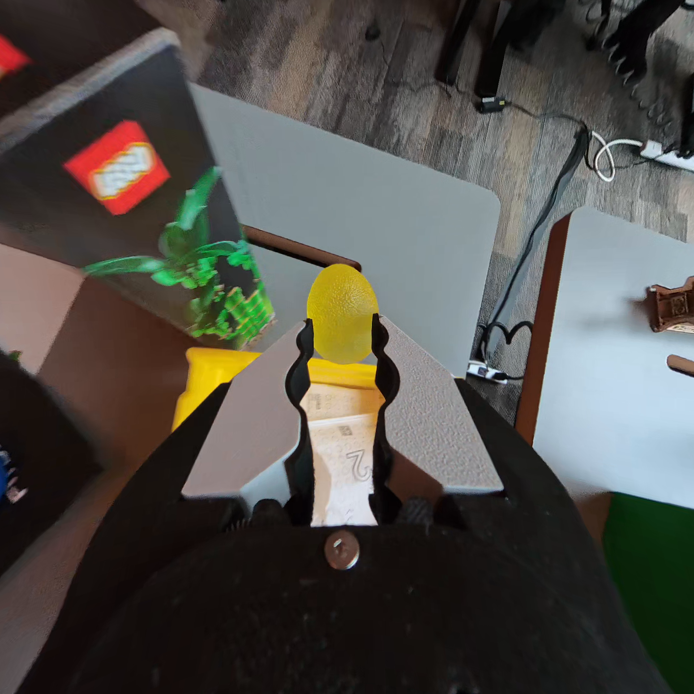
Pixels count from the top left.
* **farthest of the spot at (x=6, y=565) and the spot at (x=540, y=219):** the spot at (x=540, y=219)
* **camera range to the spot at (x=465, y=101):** 1299mm
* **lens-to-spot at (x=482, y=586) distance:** 46mm
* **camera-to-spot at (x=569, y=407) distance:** 328mm
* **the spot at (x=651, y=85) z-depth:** 1439mm
